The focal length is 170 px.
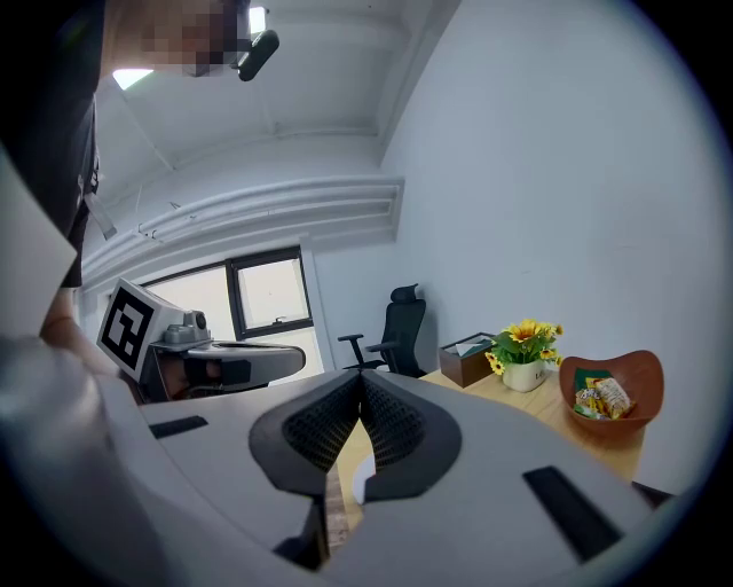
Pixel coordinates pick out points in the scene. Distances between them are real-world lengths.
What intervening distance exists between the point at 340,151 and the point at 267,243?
1.38 m

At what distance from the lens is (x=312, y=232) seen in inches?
68.47

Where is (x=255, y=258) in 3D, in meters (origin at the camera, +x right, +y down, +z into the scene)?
(-1.292, -0.341, 1.814)

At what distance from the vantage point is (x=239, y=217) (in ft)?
4.42

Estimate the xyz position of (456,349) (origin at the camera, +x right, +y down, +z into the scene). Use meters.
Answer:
(0.311, 0.211, 0.533)

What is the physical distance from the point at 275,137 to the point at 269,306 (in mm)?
2107

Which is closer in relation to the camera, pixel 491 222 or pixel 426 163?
pixel 491 222

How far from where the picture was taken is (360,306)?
176.5 cm

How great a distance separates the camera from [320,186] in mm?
1273

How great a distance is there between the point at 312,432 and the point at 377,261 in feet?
6.00

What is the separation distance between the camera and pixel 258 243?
63.49 inches

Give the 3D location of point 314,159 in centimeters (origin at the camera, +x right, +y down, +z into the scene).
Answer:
(-58.8, -145.9, 166.4)

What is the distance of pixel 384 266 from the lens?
1860 millimetres

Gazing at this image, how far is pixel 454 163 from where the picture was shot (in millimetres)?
851

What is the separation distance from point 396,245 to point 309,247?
3.114ft

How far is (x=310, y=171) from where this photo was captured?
1.64 meters

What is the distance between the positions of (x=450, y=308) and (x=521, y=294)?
0.58 meters

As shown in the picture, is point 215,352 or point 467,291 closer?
point 215,352

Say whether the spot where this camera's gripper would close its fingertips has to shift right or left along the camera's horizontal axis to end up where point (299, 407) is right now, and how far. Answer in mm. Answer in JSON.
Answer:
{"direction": "left", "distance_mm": 22}

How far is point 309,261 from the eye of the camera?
1702mm

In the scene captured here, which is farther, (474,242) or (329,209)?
(329,209)

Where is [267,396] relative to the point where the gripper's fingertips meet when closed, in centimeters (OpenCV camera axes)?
(-3.9, -0.2, -4.0)

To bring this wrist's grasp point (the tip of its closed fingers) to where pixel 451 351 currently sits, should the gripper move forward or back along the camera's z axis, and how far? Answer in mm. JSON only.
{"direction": "forward", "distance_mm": 424}

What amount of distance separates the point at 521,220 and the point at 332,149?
6.839 feet

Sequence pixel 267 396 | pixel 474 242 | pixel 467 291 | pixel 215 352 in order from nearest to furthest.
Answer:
pixel 267 396 < pixel 215 352 < pixel 474 242 < pixel 467 291

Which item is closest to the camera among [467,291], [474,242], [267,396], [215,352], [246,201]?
[267,396]

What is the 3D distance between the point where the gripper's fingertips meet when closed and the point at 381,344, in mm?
1043
